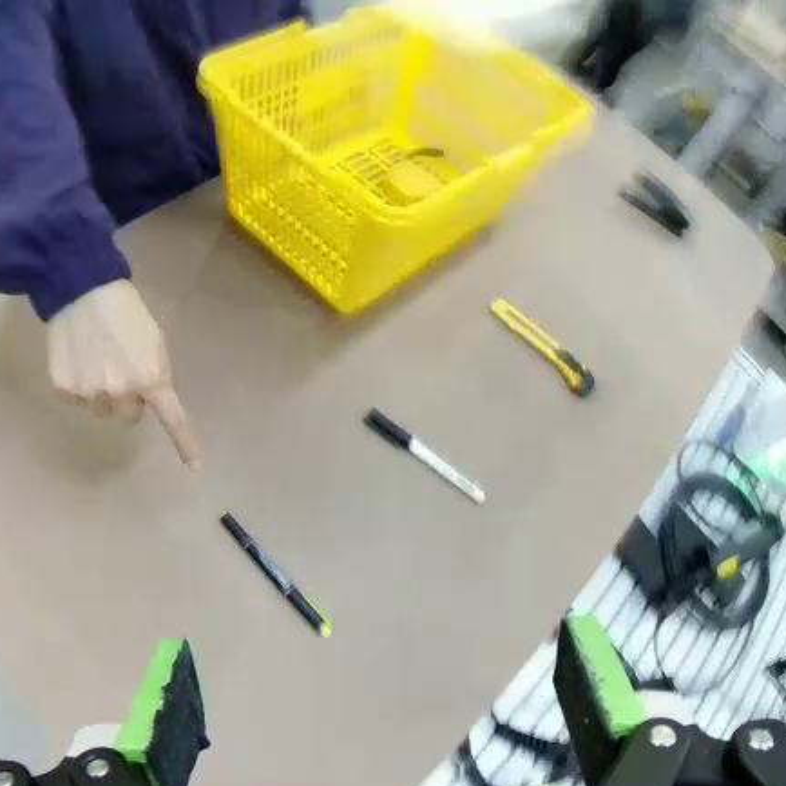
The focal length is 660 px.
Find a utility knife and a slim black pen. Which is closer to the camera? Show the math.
Utility knife: at (544, 345), depth ≈ 68.6 cm
Slim black pen: at (276, 576), depth ≈ 52.7 cm
Compare the depths: 52.7 < 68.6
Closer to the camera: slim black pen
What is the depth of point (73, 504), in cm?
52.5
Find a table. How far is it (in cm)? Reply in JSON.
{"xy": [28, 527], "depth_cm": 50.8}
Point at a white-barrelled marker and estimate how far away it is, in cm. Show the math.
Pixel: (424, 457)
Edges: (366, 413), (485, 499)
Apparent size = sqrt((485 - 366)^2 + (499 - 413)^2) = 147 px
Real size ≈ 13.6 cm
Depth = focal length * real size / apparent size = 660 * 13.6 / 147 = 61.1 cm
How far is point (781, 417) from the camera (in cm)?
86.1
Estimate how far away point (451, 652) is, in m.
0.532
